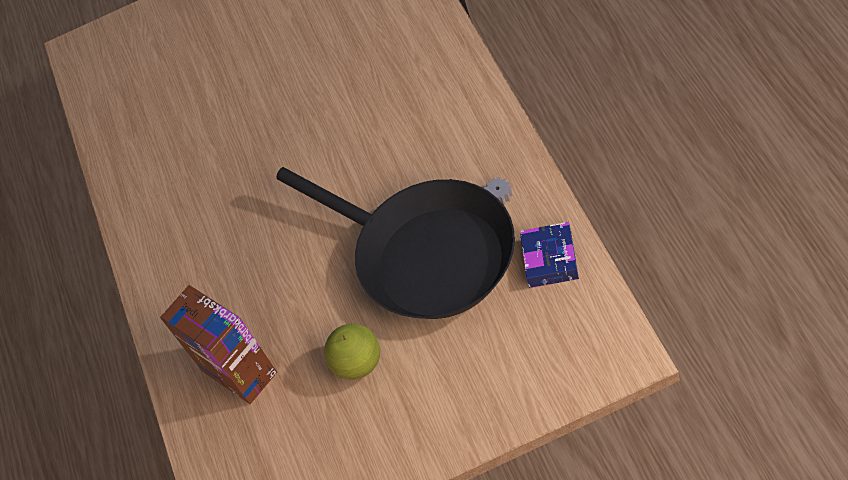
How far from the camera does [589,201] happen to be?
3.056m

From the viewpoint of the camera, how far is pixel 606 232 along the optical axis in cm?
300.2

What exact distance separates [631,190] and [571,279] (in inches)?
44.52

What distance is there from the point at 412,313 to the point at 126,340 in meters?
1.345

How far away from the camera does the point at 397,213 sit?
81.39 inches

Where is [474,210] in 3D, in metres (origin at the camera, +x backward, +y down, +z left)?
(-2.053, -0.044, -0.076)

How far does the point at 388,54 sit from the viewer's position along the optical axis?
227.7cm

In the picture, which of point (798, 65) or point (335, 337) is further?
point (798, 65)

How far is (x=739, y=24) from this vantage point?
3.231 m

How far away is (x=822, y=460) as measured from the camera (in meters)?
2.613

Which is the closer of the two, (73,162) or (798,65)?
(798,65)

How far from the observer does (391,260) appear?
2.045 metres

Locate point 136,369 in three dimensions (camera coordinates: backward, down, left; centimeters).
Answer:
(-308.9, 29.3, 65.1)

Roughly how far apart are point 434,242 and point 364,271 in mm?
117

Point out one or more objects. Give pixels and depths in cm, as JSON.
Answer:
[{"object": "gear", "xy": [500, 189], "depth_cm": 205.2}, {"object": "box", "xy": [219, 343], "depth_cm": 184.4}]

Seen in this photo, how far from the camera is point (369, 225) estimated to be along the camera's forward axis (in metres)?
2.044

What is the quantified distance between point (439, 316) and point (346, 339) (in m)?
0.135

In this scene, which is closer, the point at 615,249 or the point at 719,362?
the point at 719,362
